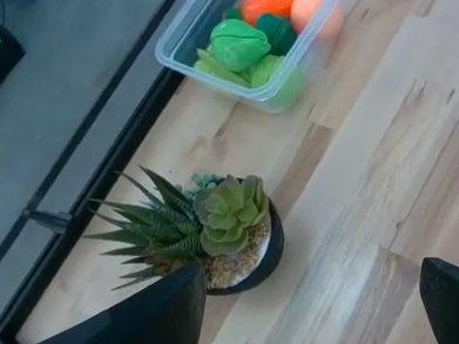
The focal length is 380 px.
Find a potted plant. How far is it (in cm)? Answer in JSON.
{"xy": [208, 224], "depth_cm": 30.3}
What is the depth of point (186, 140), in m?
0.45
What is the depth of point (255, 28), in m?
0.37
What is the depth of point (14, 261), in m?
1.76
